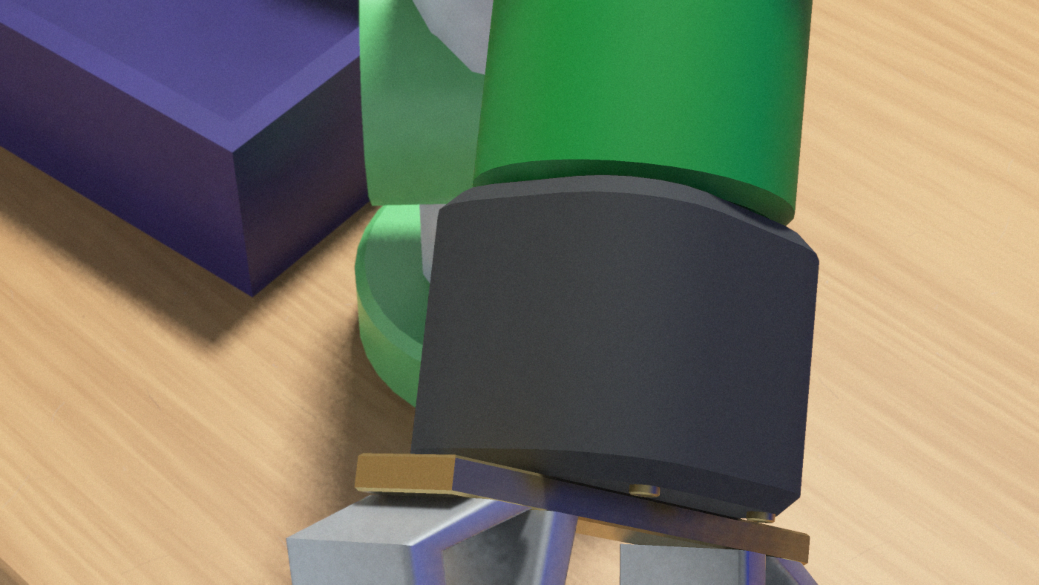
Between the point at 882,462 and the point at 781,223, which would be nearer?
the point at 781,223

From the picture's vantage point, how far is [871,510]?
72.4 cm

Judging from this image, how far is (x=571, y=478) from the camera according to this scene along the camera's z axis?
0.332 meters

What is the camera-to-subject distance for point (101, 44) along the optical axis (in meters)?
0.902

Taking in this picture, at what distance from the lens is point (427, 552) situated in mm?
304

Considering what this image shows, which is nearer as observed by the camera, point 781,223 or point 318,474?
point 781,223

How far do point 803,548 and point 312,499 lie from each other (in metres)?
0.364

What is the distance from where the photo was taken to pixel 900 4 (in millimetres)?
925

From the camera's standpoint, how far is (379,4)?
2.157 ft

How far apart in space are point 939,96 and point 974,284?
11.3cm

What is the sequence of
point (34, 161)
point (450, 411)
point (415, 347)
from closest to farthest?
point (450, 411) < point (415, 347) < point (34, 161)

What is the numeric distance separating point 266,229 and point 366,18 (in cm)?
15.1

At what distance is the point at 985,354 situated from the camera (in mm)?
775

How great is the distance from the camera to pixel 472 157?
2.189 ft

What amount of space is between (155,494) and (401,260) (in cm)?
12.4

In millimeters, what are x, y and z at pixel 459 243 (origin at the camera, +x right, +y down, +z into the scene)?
(-10, -8, 350)

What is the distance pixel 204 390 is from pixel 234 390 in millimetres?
11

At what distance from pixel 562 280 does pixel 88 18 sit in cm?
62.5

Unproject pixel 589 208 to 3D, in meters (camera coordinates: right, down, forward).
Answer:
(0.011, -0.014, 0.334)

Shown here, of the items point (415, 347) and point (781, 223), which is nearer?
point (781, 223)

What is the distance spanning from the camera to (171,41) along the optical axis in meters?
0.903

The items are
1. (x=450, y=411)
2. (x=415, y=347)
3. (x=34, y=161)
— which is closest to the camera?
(x=450, y=411)

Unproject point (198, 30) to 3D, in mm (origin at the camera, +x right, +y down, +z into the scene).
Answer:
(-141, -116, 908)
